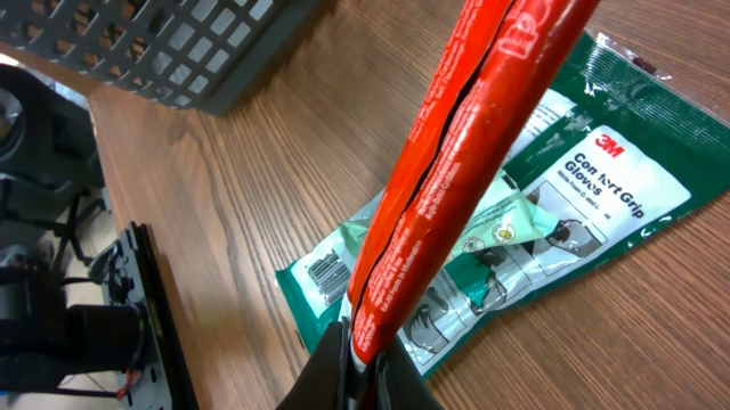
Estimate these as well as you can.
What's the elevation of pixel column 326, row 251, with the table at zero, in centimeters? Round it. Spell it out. Two centimetres
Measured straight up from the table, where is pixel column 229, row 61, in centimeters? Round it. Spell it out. Four centimetres
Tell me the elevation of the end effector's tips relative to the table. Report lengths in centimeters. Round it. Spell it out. Seventeen centimetres
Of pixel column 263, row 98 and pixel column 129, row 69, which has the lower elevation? Pixel column 263, row 98
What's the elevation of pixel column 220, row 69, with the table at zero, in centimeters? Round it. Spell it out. Four centimetres
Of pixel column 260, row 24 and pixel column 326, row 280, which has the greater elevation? Pixel column 260, row 24
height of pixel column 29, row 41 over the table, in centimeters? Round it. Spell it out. Eighteen centimetres
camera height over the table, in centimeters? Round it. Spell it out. Twenty-six centimetres
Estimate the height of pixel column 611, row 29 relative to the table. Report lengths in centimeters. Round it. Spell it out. Zero centimetres
